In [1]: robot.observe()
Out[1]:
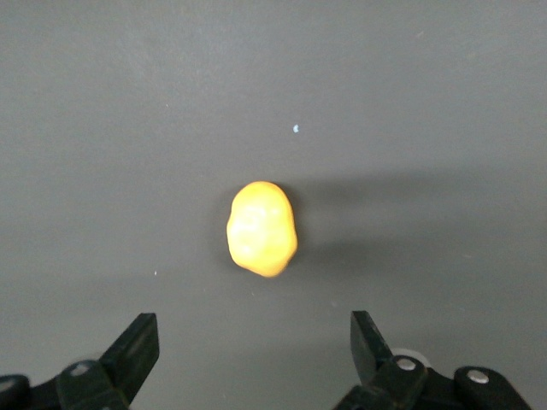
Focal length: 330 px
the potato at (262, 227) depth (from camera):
304 millimeters
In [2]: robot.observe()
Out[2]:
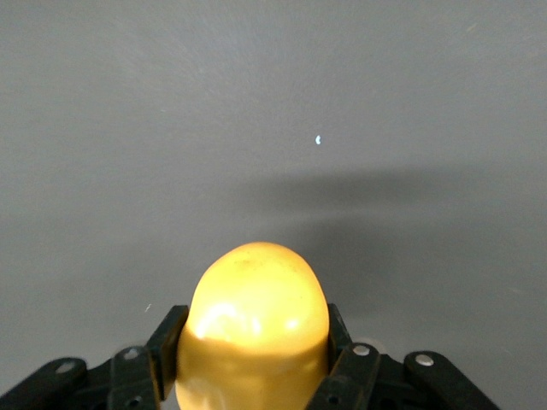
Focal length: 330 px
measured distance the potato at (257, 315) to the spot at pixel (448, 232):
236 millimeters
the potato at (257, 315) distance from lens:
119 millimeters
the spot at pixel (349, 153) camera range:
274 millimeters
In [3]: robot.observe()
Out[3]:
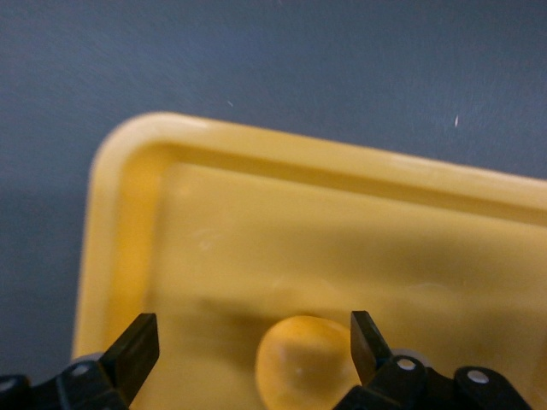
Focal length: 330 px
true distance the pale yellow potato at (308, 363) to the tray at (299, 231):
78 millimeters
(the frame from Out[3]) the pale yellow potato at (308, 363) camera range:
195 millimeters
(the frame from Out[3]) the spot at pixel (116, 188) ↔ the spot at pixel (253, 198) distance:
73 millimeters
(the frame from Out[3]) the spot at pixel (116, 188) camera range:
168 millimeters
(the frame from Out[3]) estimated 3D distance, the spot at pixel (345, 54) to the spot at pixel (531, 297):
187 millimeters
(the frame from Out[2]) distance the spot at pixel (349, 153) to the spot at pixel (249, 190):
88 millimeters
